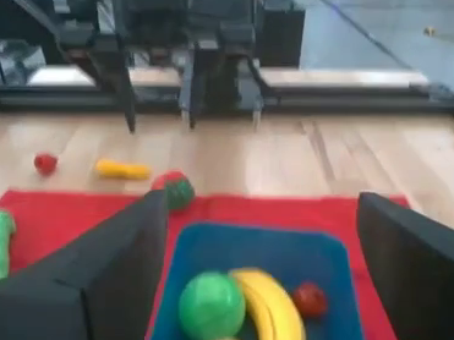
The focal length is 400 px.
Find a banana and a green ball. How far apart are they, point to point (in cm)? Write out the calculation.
Banana: pixel (273, 317), depth: about 27.9 cm
Green ball: pixel (212, 305), depth: about 27.1 cm
Offset in the image plane: about 4.5 cm
Depth offset = 27.9 - 27.1 = 0.8 cm
Distance = sqrt(offset in the image plane^2 + depth offset^2) = sqrt(4.5^2 + 0.8^2) = 4.6 cm
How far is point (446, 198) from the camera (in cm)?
44.4
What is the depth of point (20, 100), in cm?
59.3
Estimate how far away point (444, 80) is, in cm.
295.6
